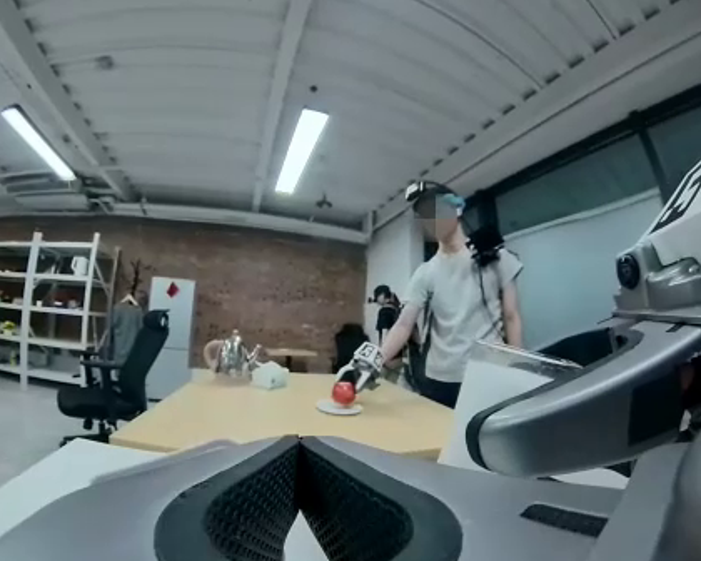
> So how far away from us is the surface at (247, 254) in this picture?
Maybe 11.5 ft.
> In this picture, how far from the camera is the surface at (394, 214)?
I'd estimate 11.4 ft.
> How much farther into the scene does the surface at (351, 301) lie than the surface at (84, 269)?
6.8 ft behind.
> I'd like the distance from the camera to the surface at (314, 187).
Its depth is about 10.8 ft.
> As seen in the photo, which lies farther from the camera: the surface at (274, 262) or the surface at (242, 381)?
The surface at (274, 262) is farther.
> The surface at (247, 254) to the surface at (394, 214), how far?
7.1 ft or so.
